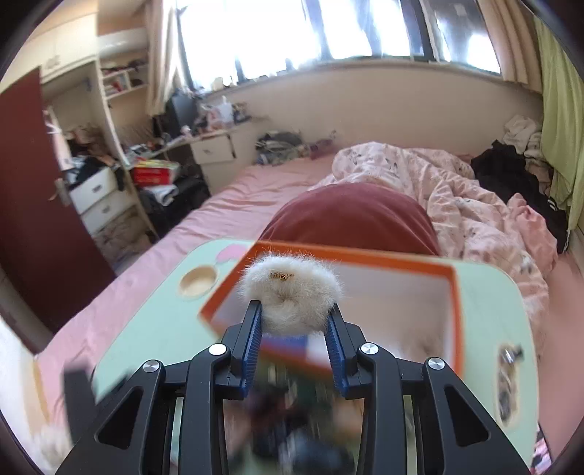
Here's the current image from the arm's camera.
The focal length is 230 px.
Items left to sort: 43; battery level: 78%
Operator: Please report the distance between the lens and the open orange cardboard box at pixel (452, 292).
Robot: 18.0 centimeters.
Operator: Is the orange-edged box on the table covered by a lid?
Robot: No, the box is open at the top.
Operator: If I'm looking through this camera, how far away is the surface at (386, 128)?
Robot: 107.4 centimeters.
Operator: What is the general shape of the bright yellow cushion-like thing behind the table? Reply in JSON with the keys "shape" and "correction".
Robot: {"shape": "rounded, like a dome", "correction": "it is dark red, not bright yellow"}
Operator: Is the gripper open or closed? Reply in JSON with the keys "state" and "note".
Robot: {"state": "partly open", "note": "the fingers are apart, with a white fluffy thing between their tips"}
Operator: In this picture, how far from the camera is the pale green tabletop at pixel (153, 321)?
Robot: 29.0 centimeters.
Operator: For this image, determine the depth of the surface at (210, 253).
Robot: 41.0 centimeters.
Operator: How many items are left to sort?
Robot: 43 items
